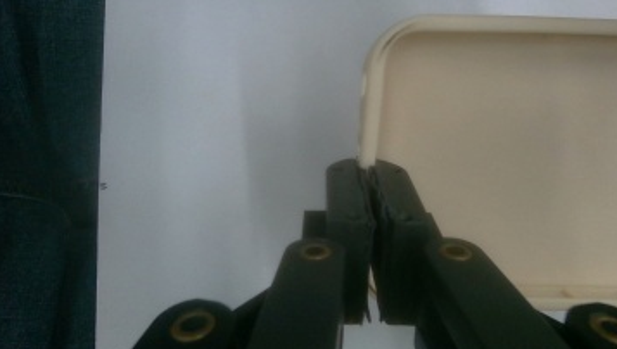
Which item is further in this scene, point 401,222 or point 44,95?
point 44,95

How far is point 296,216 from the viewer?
174 mm

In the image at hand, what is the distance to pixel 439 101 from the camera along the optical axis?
5.65 inches

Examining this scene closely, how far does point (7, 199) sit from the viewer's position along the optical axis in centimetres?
20.2

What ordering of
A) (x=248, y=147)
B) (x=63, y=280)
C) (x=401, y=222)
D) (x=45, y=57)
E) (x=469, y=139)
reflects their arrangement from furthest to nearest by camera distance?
1. (x=45, y=57)
2. (x=63, y=280)
3. (x=248, y=147)
4. (x=469, y=139)
5. (x=401, y=222)

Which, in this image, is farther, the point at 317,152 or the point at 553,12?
the point at 553,12

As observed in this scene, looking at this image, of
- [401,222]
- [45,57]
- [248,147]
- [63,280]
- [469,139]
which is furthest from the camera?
[45,57]

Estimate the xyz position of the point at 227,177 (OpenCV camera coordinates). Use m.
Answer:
(-0.037, 0.001, 0.174)

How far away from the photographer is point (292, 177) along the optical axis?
0.178 metres

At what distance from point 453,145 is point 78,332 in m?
0.204

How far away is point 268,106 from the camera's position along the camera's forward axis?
18.4 cm

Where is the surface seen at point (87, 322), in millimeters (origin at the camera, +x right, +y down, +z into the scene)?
(-114, 76, 199)

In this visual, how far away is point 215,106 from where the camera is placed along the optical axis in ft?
0.590

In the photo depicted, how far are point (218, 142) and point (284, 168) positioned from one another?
0.033m

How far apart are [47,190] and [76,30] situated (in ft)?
0.318

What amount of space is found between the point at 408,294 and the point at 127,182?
13.6cm

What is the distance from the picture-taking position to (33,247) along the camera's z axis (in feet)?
0.669

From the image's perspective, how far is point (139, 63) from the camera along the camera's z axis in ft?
0.590

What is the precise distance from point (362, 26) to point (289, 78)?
0.170ft

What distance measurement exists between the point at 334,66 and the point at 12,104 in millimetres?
185

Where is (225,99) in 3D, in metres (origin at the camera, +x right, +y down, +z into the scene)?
(-0.040, -0.036, 0.181)

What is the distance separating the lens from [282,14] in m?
0.196

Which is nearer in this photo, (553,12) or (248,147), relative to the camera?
(248,147)
